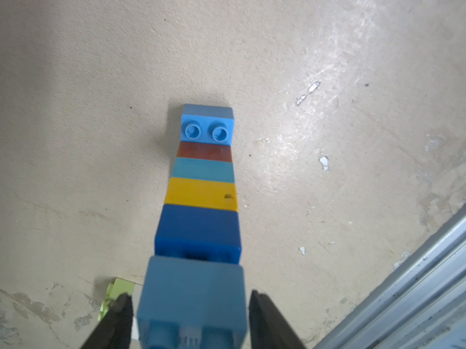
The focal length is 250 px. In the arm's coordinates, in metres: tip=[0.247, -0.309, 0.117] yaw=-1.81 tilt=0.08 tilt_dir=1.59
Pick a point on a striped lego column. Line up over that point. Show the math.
Striped lego column: at (199, 195)
Going straight down, the gripper lands at: (195, 306)
Gap right in the picture ≈ 0.000 m
Gap up in the picture ≈ 0.026 m
Picture right, in the arm's axes = (cos(yaw), sin(yaw)) = (cos(-1.81), sin(-1.81)) = (-0.237, -0.972)
Picture up, in the arm's axes = (-sin(yaw), cos(yaw)) = (0.972, -0.237)
Move = gap right * picture right + gap up * picture up = 0.000 * (-0.237, -0.972) + 0.026 * (0.972, -0.237) = (0.025, -0.006) m
New position = tip + move = (0.247, -0.309) + (0.025, -0.006) = (0.272, -0.315) m
Distance to move = sqrt(0.025^2 + (-0.006)^2) = 0.026 m
Lined up to begin with (within 0.02 m)? 0.026 >= 0.02, so no
